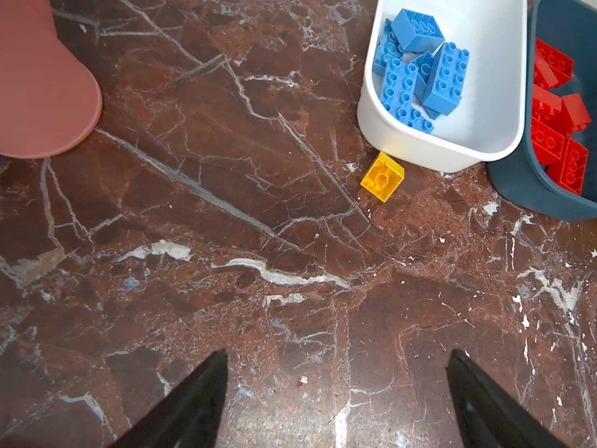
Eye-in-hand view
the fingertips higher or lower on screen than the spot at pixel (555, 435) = higher
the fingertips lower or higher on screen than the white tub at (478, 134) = lower
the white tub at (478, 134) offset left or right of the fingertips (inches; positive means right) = +7
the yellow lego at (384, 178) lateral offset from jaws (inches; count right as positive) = +2
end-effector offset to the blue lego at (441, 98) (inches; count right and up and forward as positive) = (+4, +3, +9)
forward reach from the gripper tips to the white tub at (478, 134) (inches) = 9
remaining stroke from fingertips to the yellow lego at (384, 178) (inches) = 7
